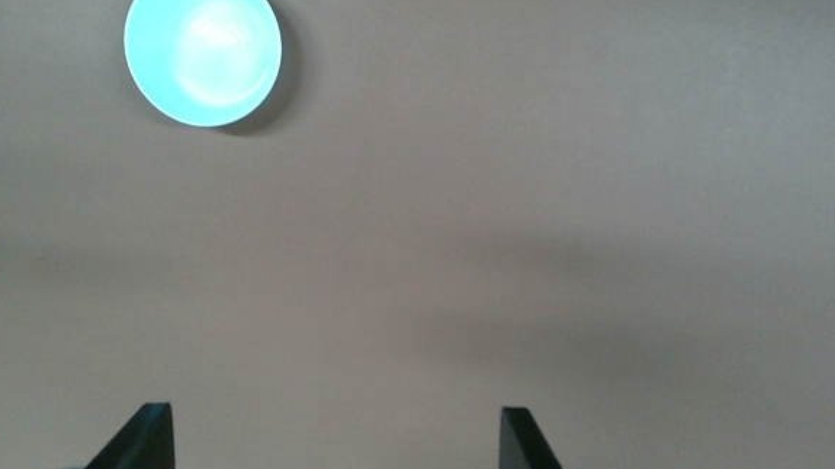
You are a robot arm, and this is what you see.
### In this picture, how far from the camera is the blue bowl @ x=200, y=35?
45.4 cm

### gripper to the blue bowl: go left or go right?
Left

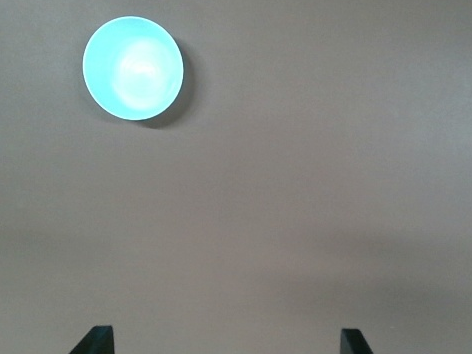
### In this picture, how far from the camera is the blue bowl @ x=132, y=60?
49.4 cm

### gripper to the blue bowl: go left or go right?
Left

